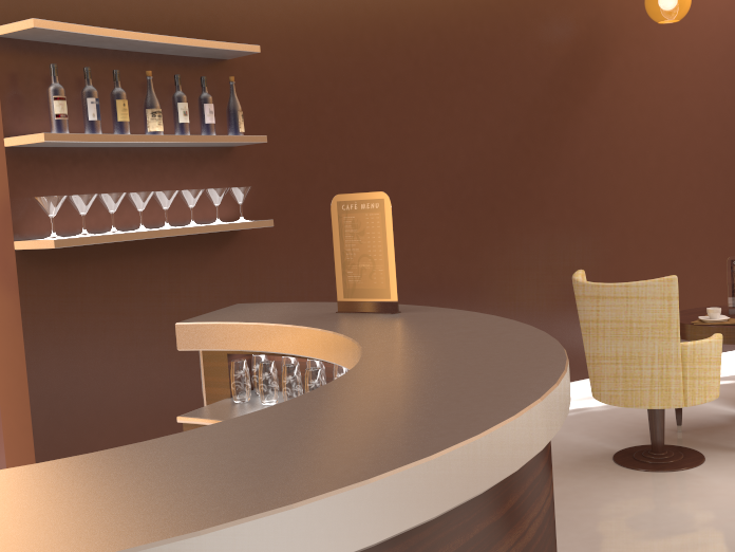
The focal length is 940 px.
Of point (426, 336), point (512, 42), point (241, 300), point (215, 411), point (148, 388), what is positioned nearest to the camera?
point (426, 336)

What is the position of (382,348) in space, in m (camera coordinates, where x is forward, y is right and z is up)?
(2.49, 0.04, -0.19)

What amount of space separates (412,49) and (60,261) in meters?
2.60

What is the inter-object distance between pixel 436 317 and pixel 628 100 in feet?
13.9

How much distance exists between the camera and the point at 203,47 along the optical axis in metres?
4.42

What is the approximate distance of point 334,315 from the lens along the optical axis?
3.24m

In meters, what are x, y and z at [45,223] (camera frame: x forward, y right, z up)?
(4.06, -1.36, 0.22)

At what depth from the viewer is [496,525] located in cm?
171

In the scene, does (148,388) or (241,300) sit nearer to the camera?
(148,388)

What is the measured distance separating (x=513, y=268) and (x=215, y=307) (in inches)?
88.4

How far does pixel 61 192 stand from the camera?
412 cm

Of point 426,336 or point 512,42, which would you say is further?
point 512,42

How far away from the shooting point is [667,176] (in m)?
6.82

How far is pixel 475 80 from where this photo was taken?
5982 millimetres

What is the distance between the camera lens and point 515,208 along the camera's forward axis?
6.20 meters

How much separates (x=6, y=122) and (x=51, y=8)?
0.56 m

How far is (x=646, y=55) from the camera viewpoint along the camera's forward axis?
21.9ft

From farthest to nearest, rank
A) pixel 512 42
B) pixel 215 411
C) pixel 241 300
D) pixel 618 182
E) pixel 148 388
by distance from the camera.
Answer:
pixel 618 182
pixel 512 42
pixel 241 300
pixel 148 388
pixel 215 411

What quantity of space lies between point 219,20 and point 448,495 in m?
3.81

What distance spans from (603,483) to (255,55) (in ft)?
9.31

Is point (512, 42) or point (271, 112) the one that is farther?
point (512, 42)

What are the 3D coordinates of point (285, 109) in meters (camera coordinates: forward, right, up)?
(5.12, -0.44, 0.91)

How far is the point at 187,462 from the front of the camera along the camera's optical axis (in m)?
1.54
